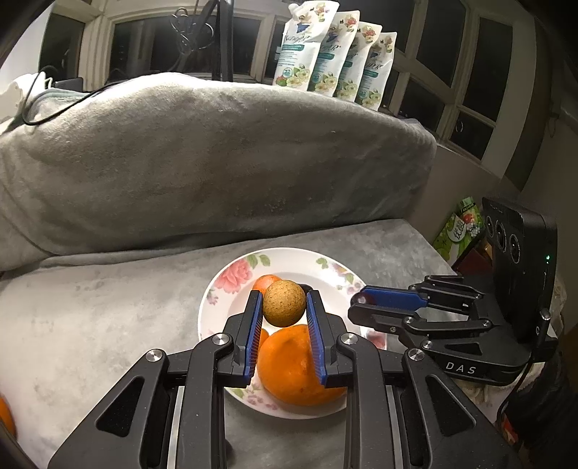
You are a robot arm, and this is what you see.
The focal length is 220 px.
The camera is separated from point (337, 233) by 34.6 centimeters.
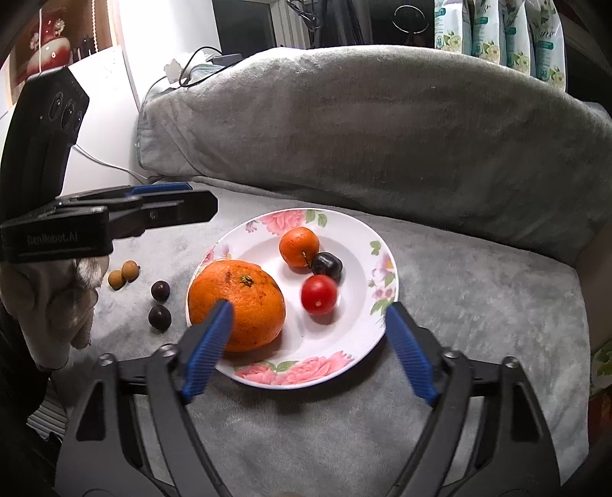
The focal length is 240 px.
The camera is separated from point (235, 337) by 13.1 centimeters.
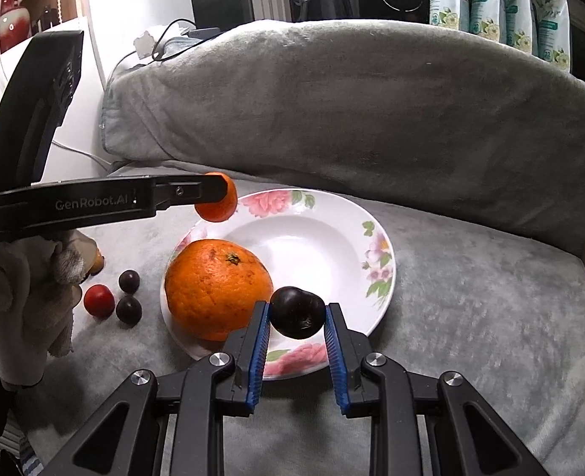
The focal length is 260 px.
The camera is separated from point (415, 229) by 23.5 centimeters.
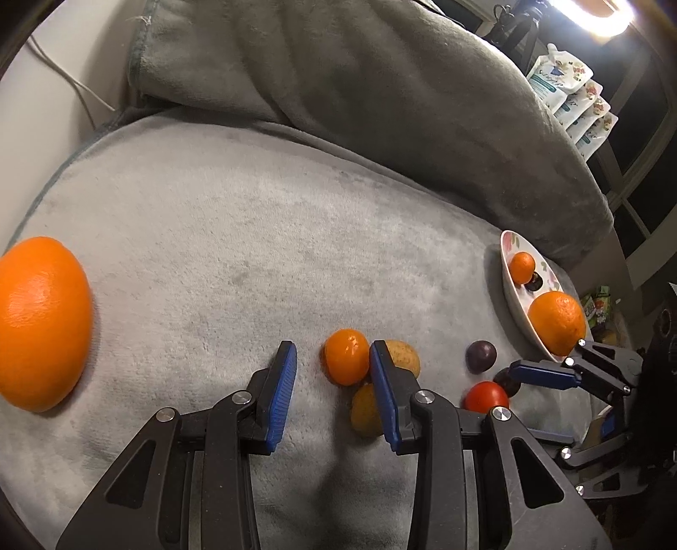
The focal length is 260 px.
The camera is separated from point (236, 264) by 13.7 centimeters.
